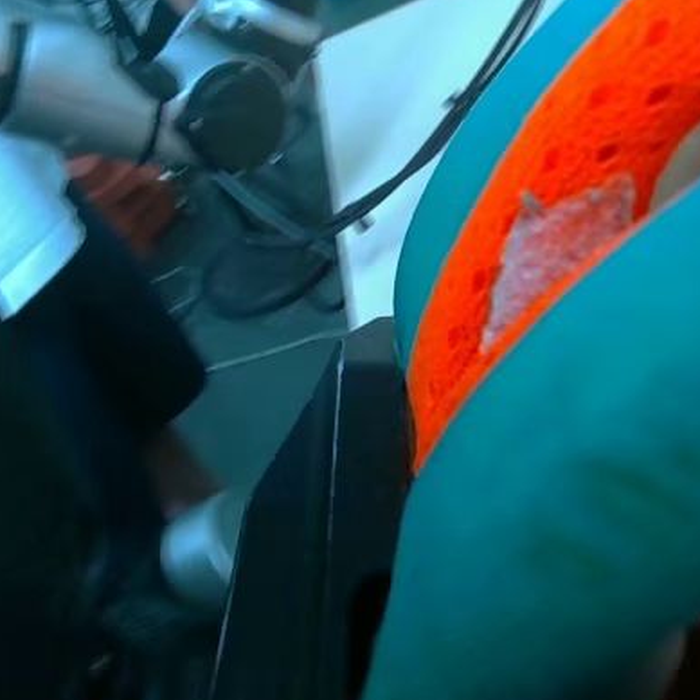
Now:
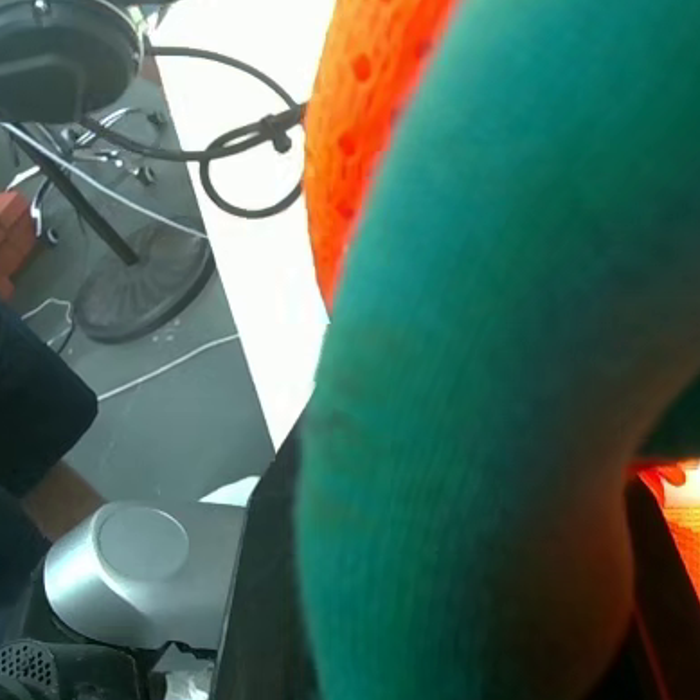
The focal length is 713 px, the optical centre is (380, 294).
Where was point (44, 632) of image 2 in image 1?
[158, 594]
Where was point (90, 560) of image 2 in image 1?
[203, 539]
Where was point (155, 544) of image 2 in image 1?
hidden
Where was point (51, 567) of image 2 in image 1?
[165, 536]
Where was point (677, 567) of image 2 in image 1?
on the gripper
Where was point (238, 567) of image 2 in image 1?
on the gripper
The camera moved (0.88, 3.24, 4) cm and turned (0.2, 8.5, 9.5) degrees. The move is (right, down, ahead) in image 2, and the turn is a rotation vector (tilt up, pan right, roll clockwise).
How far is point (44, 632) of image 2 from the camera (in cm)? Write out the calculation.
Match in image 1: (158, 594)
Lens distortion: small
Without the rotation = (158, 594) rotated by (-0.2, -8.5, -9.5) degrees = (93, 657)
Shift in x = 93 - 44 = 49 px
Pixels from centre = 93 - 380 = -287 px
Depth = (focal length * move right - pixels from centre * move ahead) / shift = (713 * 0.88 - (-287) * 4) / 49 = (627.44 - (-1148)) / 49 = 1775.44 / 49 = 36.2 cm
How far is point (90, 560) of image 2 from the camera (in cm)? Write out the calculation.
Match in image 1: (203, 539)
Lens distortion: small
Without the rotation = (203, 539) rotated by (-0.2, -8.5, -9.5) degrees = (132, 589)
Shift in x = 132 - 90 = 42 px
Pixels from centre = 132 - 380 = -248 px
Depth = (focal length * move right - pixels from centre * move ahead) / shift = (713 * 0.88 - (-248) * 4) / 42 = (627.44 - (-992)) / 42 = 1619.44 / 42 = 38.6 cm
